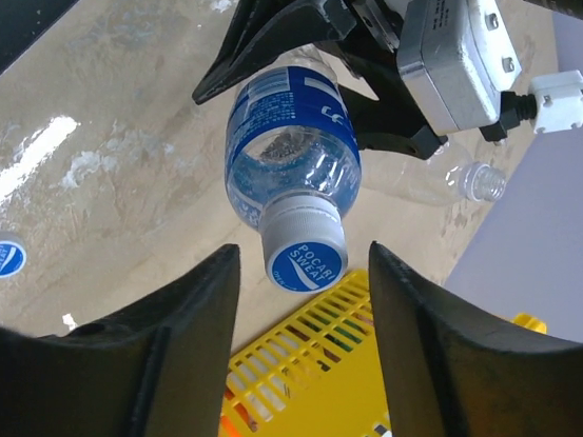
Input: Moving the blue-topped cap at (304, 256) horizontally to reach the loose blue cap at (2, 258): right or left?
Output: left
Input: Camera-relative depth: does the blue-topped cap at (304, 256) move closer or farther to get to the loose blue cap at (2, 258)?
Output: farther
